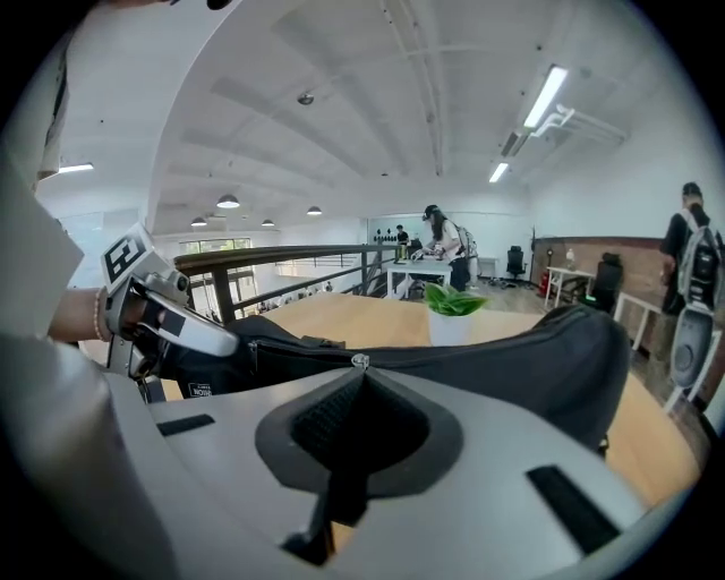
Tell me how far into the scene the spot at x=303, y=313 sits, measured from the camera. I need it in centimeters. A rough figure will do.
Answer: 65 cm
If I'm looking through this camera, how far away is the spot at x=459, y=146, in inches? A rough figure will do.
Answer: 121 in
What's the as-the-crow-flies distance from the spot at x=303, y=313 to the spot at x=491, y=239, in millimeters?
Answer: 5712 mm
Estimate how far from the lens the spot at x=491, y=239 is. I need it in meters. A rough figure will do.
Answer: 4.37 m
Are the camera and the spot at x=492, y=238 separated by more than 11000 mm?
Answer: No
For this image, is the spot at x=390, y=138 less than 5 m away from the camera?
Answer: Yes
